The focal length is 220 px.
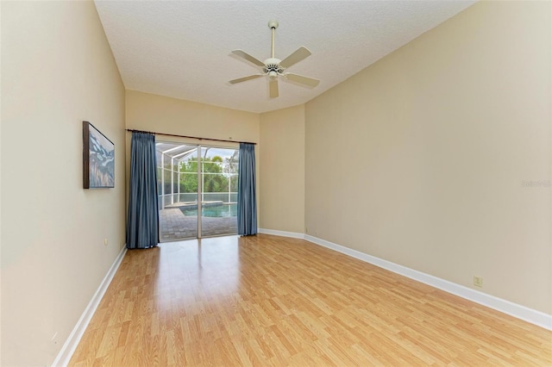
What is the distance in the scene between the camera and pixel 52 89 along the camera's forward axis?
1504 millimetres

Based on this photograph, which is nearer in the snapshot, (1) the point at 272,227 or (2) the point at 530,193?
(2) the point at 530,193

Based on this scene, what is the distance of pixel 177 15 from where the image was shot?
8.35 ft

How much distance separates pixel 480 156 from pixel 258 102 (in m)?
4.12

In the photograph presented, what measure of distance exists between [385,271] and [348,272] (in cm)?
57

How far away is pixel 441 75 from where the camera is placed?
9.13ft

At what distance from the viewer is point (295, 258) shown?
13.1ft

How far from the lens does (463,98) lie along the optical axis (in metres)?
2.59

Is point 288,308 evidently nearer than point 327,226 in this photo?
Yes

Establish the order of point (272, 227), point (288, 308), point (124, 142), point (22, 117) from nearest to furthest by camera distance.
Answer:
point (22, 117)
point (288, 308)
point (124, 142)
point (272, 227)

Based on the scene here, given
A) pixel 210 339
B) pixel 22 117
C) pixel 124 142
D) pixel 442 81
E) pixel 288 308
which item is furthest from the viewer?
pixel 124 142

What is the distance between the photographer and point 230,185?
5.82 m

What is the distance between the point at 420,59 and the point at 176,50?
3384 mm

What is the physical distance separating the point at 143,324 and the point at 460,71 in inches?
170

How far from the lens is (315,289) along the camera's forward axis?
2797 mm

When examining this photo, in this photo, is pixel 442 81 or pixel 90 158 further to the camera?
pixel 442 81

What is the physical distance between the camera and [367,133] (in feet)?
12.5

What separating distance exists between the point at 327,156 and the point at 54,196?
4.15 m

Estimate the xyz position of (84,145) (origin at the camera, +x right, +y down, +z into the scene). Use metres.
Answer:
(-1.73, -0.35, 2.02)

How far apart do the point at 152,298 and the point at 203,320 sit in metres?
0.82

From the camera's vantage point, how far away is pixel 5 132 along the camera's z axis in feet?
3.49

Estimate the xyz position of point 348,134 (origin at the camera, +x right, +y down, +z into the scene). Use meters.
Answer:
(1.37, -0.91, 4.18)

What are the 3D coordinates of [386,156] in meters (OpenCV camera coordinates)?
(1.73, -0.42, 3.48)
